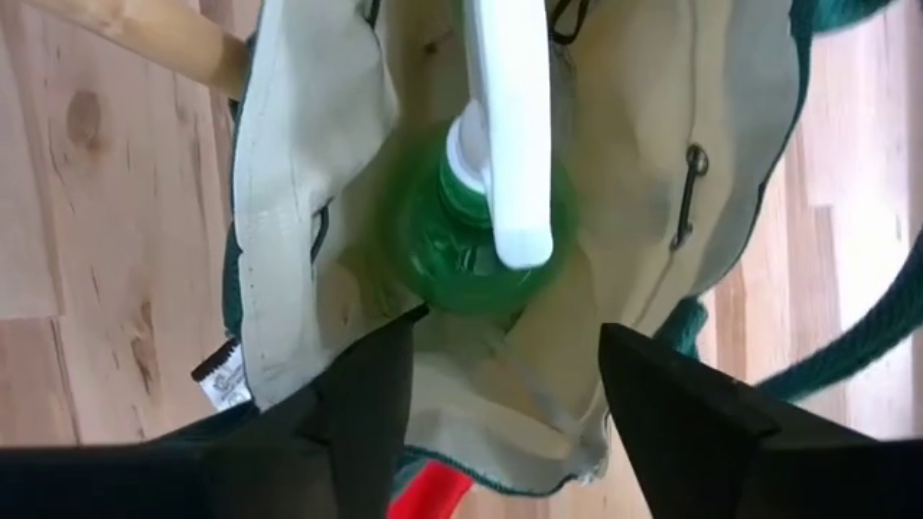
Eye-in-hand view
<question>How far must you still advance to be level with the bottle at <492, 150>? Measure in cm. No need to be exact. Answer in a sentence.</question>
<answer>Along where the gripper points, the separation between its tips and the bottle at <492, 150> is 1 centimeter.</answer>
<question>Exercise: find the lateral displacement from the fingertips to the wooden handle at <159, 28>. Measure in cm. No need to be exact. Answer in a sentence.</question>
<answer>Relative to the jaws, the side-to-side position of the wooden handle at <159, 28> is 8 centimeters left.</answer>
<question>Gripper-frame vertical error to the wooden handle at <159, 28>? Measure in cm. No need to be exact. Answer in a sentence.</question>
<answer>The up/down offset of the wooden handle at <159, 28> from the tool axis, in the gripper frame, is 7 centimeters up.</answer>
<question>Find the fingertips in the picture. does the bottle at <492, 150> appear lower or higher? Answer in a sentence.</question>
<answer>The bottle at <492, 150> is higher in the picture.</answer>
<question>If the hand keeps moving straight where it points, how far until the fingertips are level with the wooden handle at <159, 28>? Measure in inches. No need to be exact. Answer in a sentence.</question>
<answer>Along the gripper's pointing direction, the wooden handle at <159, 28> lies ahead of the fingertips by 1 inch.</answer>
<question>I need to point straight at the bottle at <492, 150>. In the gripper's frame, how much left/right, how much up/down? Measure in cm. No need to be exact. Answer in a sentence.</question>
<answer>To center the bottle at <492, 150> on the tool axis, the gripper moves 1 centimeter left and 4 centimeters up.</answer>
